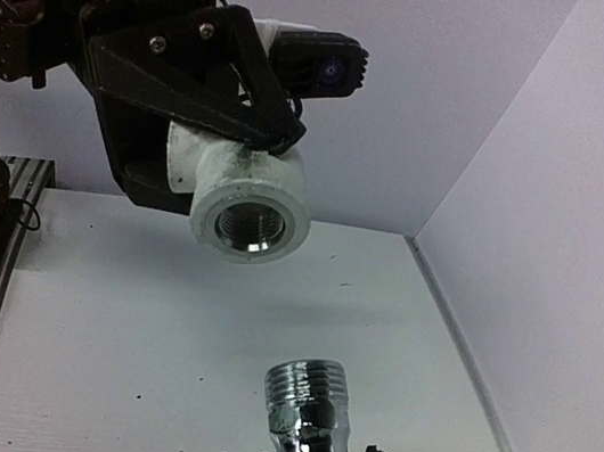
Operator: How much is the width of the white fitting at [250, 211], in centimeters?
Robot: 3.6 cm.
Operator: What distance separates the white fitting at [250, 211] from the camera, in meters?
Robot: 0.122 m.
